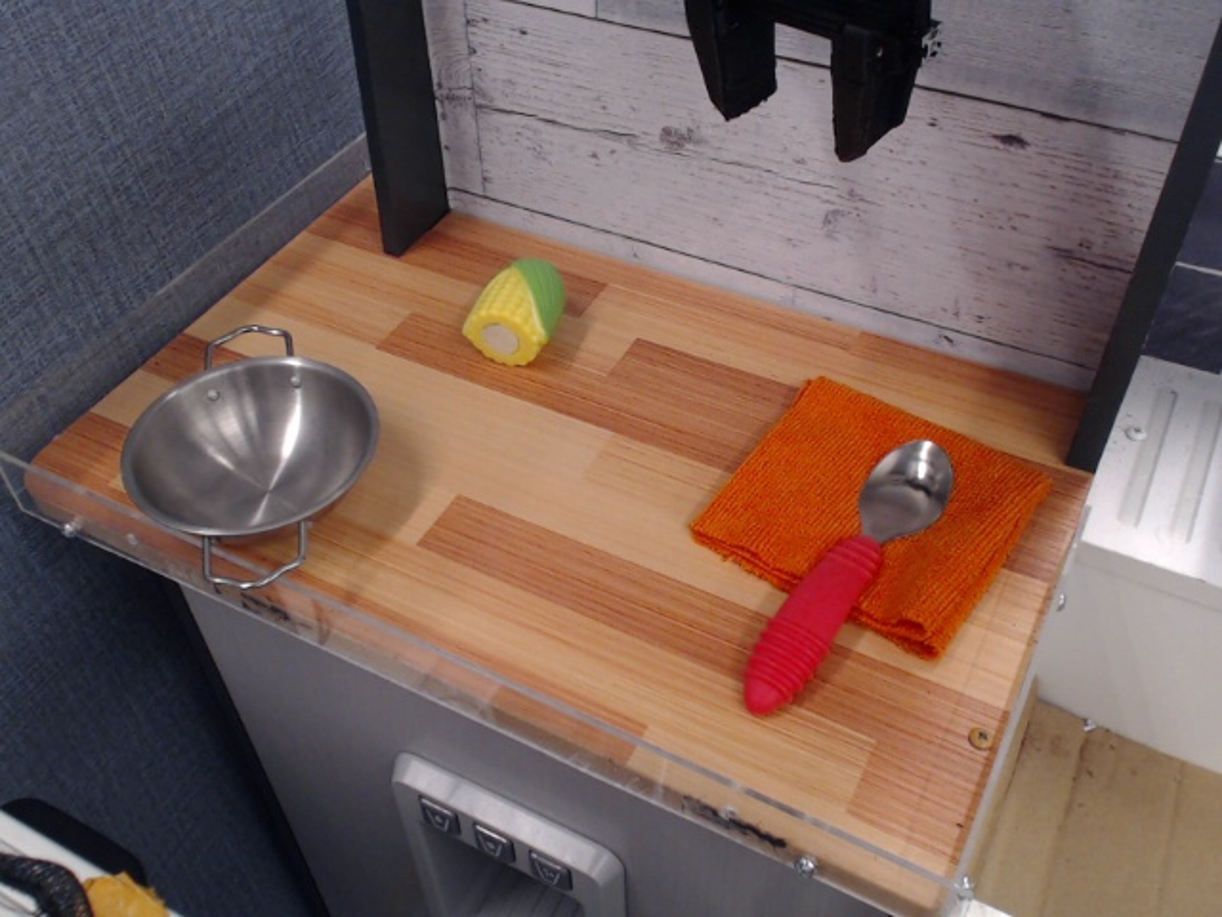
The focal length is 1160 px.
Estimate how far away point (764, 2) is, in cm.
38.2
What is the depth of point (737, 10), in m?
0.393
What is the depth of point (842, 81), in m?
0.367
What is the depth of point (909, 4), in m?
0.344
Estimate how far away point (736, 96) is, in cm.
41.8
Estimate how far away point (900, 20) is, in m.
0.355
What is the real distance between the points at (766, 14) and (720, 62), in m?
0.025
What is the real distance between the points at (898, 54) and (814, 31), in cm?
3.2
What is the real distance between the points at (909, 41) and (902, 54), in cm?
0.6
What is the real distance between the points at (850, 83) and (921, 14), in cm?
2.9
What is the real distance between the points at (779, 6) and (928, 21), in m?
0.052
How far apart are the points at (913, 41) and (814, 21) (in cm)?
3.7
